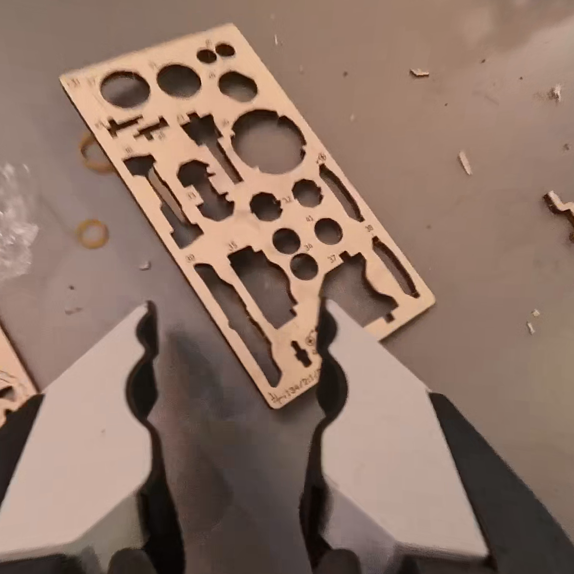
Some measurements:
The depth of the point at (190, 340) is 16 centimetres.
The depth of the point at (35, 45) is 20 centimetres.
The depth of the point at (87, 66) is 20 centimetres.
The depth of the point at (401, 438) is 8 centimetres.
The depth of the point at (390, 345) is 18 centimetres.
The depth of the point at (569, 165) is 23 centimetres.
